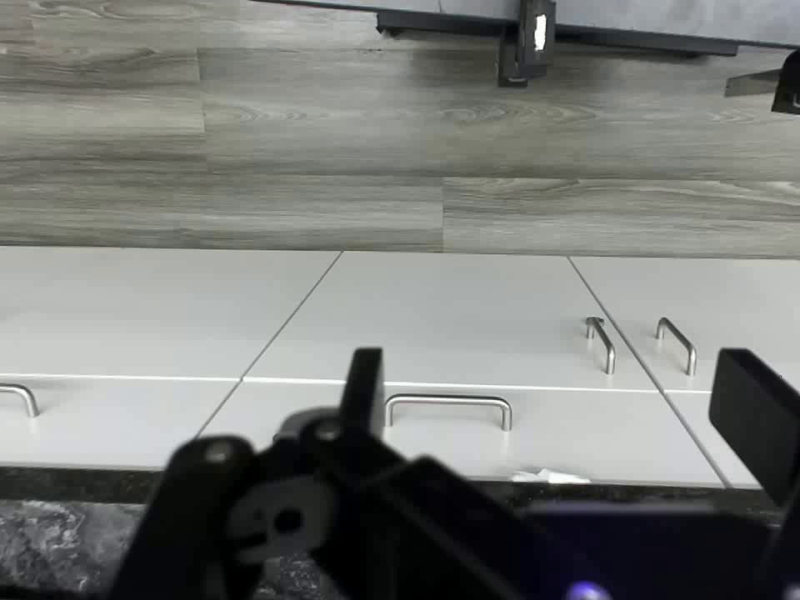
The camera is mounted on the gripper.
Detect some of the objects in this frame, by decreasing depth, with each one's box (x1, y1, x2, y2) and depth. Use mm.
1. white cabinet: [248, 252, 654, 391]; 719 mm
2. white cabinet: [203, 382, 722, 487]; 487 mm

